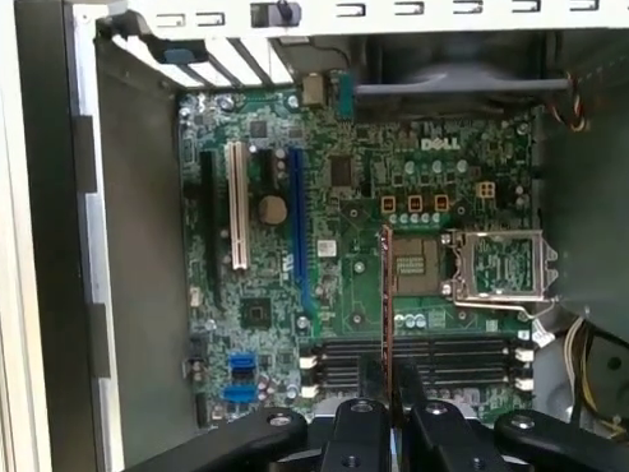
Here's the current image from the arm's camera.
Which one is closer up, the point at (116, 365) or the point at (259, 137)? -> point at (116, 365)
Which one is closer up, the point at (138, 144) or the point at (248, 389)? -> point at (138, 144)
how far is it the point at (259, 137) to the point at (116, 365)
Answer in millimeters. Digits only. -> 189
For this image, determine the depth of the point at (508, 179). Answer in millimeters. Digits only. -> 343
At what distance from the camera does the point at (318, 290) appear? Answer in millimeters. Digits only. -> 352
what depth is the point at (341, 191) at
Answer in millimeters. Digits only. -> 355
